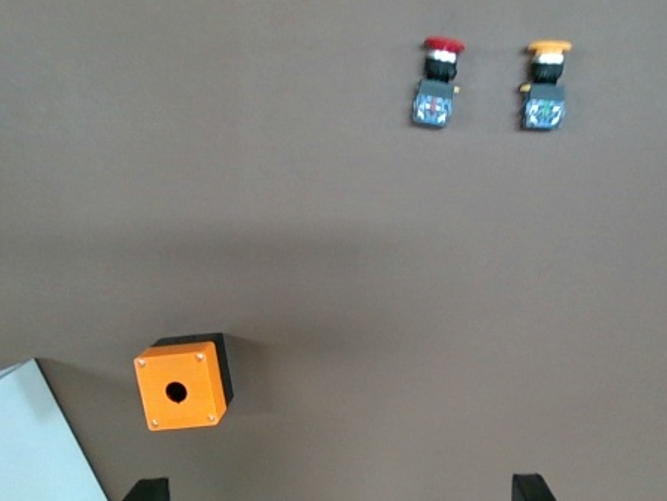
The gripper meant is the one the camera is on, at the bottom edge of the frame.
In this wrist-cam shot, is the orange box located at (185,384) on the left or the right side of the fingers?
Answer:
My answer: left.
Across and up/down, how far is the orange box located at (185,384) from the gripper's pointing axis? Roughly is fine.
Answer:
Shift 176 millimeters to the left and 93 millimeters down.
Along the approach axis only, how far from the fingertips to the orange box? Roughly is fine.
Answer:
396 millimeters more.
